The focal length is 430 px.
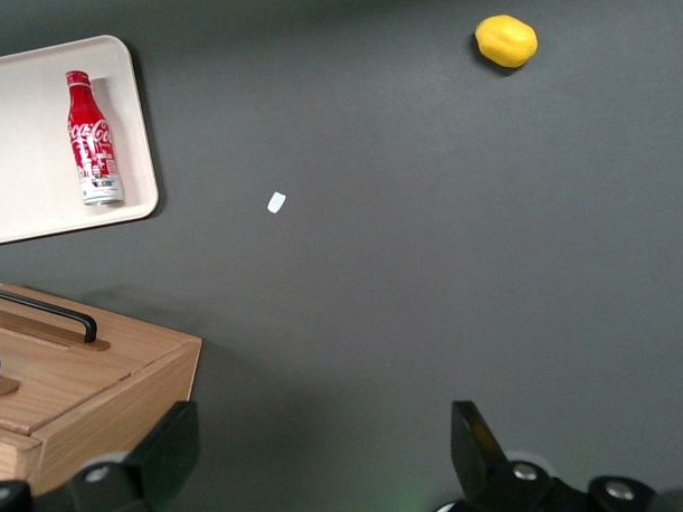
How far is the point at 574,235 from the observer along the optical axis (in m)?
0.61

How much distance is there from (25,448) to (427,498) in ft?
1.79

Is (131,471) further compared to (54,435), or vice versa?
(54,435)

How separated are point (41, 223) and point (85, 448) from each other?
419 mm

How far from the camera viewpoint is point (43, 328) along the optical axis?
53.9 centimetres

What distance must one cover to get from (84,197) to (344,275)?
39.4 centimetres

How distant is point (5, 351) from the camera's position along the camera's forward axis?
0.45 meters

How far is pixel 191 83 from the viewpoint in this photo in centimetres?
63.9

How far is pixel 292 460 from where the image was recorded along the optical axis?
667mm

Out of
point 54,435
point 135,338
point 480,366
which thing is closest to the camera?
point 54,435

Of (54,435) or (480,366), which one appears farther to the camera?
(480,366)

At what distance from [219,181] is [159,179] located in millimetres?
94

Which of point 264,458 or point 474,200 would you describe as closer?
point 474,200

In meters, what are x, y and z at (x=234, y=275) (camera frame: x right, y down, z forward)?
(-0.162, 0.030, 0.653)

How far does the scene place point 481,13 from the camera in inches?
23.67

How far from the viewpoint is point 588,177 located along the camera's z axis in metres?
0.60

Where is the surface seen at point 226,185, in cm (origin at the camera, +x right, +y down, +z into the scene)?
(-17.1, -10.6, 64.4)

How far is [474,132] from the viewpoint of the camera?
2.009 ft

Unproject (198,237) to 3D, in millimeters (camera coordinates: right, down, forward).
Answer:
(-216, -28, 654)

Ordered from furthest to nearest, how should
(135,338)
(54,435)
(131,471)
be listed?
(135,338) → (54,435) → (131,471)

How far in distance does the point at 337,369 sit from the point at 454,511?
0.59 m

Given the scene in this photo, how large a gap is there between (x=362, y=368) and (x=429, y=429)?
0.456ft

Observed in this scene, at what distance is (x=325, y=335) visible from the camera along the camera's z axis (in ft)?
2.13
